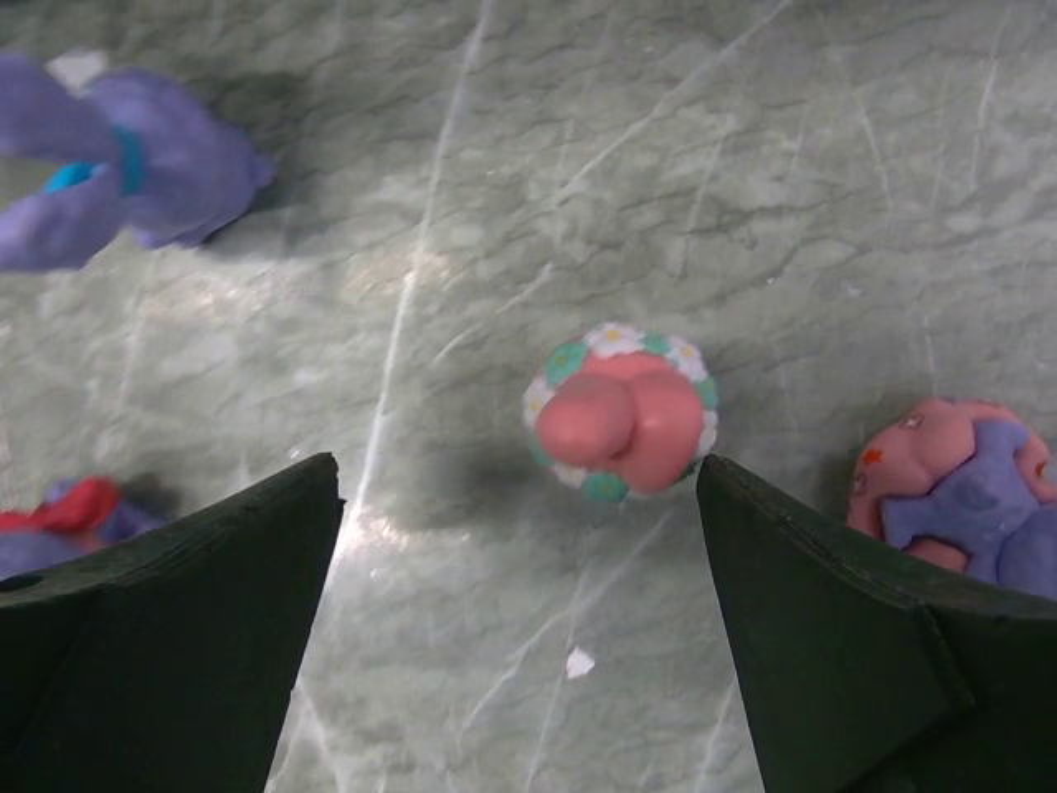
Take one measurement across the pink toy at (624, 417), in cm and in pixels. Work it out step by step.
Actual size ≈ 3.8 cm
Edges: (583, 334), (660, 489)
Size in pixels = √((660 - 583)² + (489 - 334)²) = 173 px
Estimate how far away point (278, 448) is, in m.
0.20
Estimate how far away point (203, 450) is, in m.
0.20
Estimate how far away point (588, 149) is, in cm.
18.5
